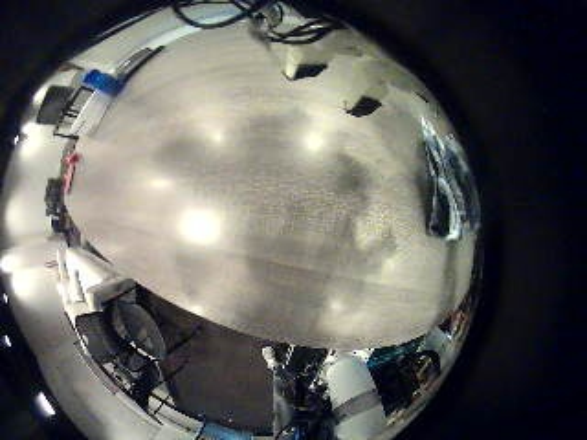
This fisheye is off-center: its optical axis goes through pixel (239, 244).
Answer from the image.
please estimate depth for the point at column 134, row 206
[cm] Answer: 18.3 cm
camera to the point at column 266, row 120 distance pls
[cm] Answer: 12.3 cm
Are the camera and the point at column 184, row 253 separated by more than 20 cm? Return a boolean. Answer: false
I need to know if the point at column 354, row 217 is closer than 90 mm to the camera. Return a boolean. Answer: false
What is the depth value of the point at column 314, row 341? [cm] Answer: 13.5 cm
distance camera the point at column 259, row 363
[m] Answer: 1.041 m
